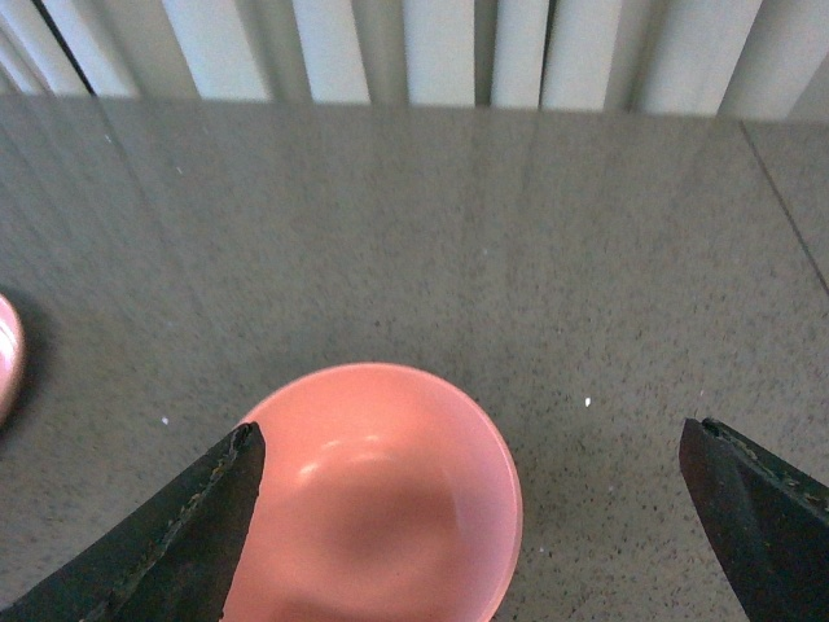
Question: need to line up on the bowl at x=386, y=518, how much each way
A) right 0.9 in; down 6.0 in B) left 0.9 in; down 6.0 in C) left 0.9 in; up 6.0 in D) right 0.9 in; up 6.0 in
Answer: B) left 0.9 in; down 6.0 in

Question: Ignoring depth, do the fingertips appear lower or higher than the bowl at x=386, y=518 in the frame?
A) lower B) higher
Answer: B) higher

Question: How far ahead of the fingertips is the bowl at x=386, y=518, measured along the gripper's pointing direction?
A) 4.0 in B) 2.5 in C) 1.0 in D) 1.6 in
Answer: A) 4.0 in

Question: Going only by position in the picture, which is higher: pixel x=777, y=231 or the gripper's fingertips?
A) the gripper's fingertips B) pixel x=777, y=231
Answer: B) pixel x=777, y=231

